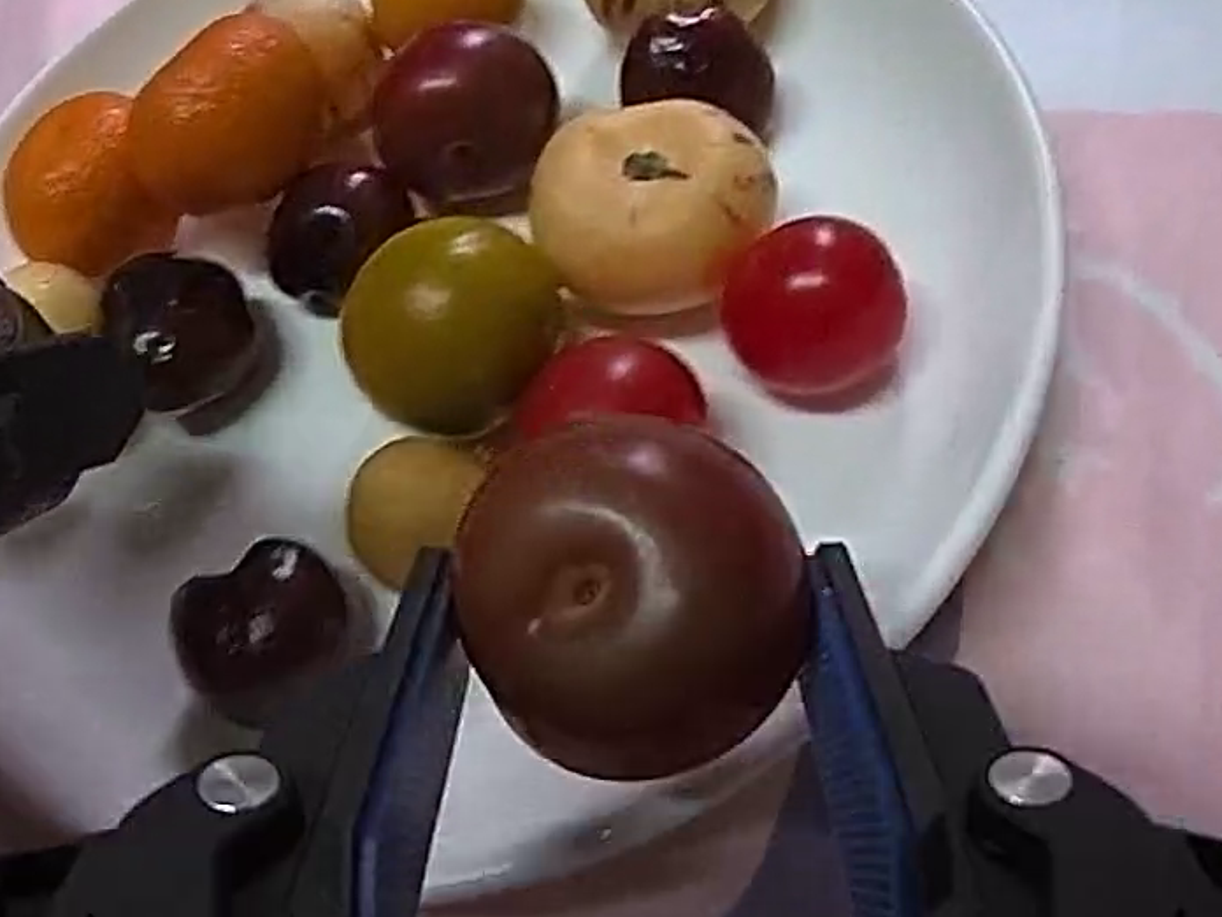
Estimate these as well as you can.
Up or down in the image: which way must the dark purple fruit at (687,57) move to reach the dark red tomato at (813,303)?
down
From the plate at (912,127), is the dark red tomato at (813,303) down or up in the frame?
down
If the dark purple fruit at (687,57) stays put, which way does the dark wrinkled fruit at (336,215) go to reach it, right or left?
right
